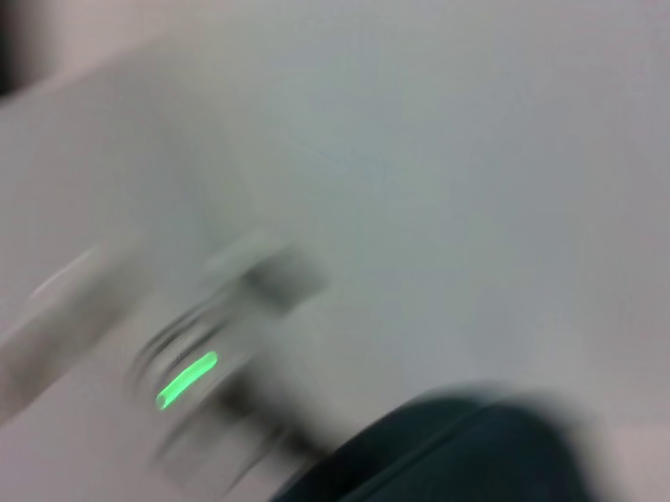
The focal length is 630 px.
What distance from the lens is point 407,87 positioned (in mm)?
493

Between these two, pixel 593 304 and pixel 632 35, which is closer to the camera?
pixel 632 35

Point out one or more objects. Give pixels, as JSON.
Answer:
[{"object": "green lit strip", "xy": [186, 380]}]

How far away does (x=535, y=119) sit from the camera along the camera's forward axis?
18.36 inches

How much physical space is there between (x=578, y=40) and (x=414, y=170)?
0.154 meters

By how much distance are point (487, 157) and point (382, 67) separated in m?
0.108

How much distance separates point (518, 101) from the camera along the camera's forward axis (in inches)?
18.35

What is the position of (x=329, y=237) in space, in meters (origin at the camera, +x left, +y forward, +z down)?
(0.012, 0.581, -0.014)

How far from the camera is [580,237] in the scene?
1.617 feet

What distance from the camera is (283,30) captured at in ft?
1.711

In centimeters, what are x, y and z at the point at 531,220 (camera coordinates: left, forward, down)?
(-14.9, 50.1, -2.6)

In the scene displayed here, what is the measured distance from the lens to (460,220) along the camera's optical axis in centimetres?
52.6

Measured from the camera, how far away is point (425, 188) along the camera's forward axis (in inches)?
20.67

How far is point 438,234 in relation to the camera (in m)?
0.539

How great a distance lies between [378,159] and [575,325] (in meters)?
0.214

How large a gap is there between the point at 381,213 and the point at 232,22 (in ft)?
0.670
